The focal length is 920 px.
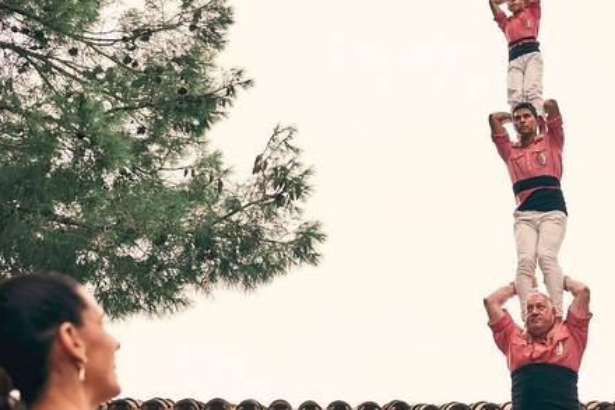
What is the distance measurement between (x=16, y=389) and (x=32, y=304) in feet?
0.65

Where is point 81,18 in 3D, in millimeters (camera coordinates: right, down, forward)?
(-1671, -1396, 7372)

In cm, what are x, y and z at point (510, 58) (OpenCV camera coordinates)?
(190, -137, 851)

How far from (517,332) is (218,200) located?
254cm

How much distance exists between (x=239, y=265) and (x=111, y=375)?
5048mm

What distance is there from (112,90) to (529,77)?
3.63 meters

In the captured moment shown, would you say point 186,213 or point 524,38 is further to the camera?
point 524,38

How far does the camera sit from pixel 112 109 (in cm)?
700

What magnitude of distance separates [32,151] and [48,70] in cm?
103

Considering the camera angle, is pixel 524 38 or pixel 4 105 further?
pixel 524 38

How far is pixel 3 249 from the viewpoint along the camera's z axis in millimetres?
6306

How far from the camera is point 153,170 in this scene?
7191mm

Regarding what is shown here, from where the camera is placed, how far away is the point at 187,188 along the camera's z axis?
7.24m

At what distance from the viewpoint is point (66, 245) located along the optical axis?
6313 mm

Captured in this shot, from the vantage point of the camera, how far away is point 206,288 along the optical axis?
23.3 feet

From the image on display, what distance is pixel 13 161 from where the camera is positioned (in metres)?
6.39

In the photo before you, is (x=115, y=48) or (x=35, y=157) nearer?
(x=35, y=157)

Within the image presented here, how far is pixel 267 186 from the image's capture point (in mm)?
7377

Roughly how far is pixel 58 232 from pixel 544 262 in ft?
12.3

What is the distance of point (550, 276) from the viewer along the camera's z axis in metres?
7.42

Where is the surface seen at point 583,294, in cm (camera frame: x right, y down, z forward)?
(220, 71, 714)
